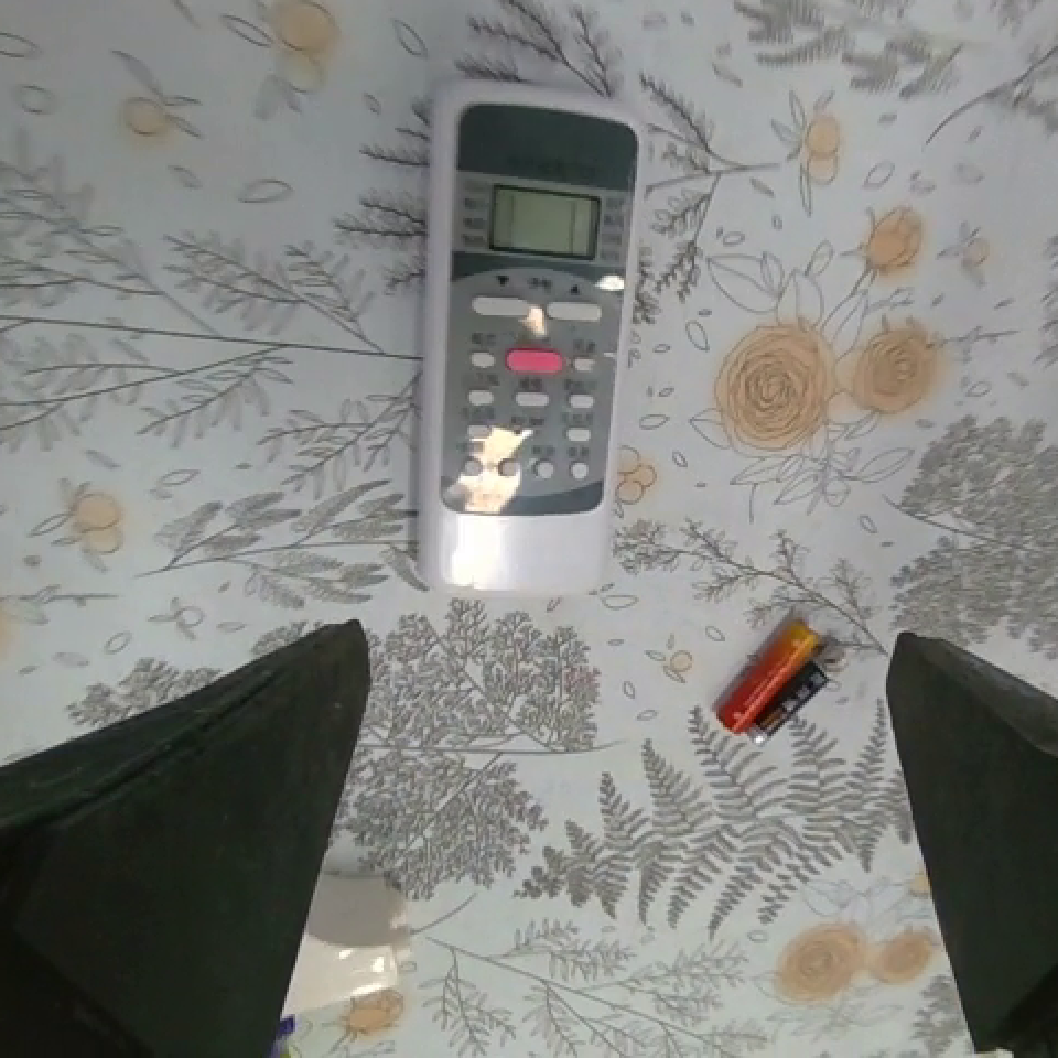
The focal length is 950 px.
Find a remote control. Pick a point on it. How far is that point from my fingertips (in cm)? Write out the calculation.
Where the fingertips would meet: at (623, 658), depth: about 14.9 cm
Remote control: at (538, 148), depth: about 23.0 cm
Ahead = object depth - fingertip depth = 23.0 - 14.9 = 8.1 cm
Right of the fingertips: about -2.2 cm
Down from the fingertips: about -11.4 cm
Distance = sqrt(ahead^2 + right^2 + down^2) = sqrt(8.1^2 + (-2.2)^2 + (-11.4)^2) = 14.2 cm
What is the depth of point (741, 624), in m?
0.314
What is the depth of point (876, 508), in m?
0.315
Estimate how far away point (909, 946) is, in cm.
39.4
